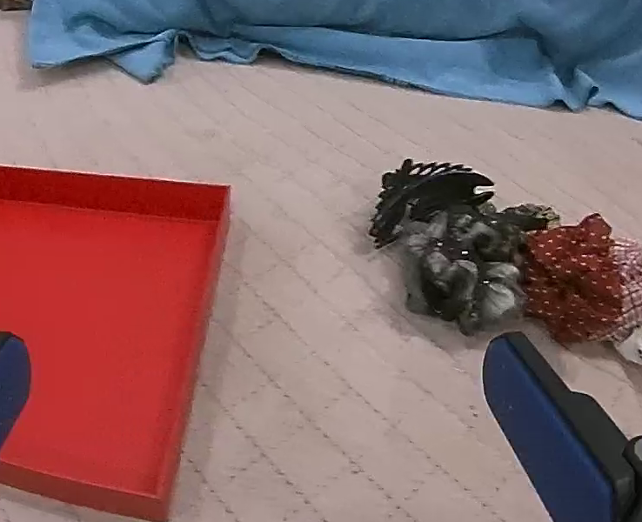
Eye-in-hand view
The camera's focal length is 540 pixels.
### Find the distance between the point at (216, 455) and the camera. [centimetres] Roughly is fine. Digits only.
27

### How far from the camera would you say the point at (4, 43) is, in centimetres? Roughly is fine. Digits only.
60

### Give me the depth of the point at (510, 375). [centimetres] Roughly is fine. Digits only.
10

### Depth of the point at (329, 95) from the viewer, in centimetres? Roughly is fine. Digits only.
56

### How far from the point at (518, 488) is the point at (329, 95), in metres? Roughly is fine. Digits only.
0.44

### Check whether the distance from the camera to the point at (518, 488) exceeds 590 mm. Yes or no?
no

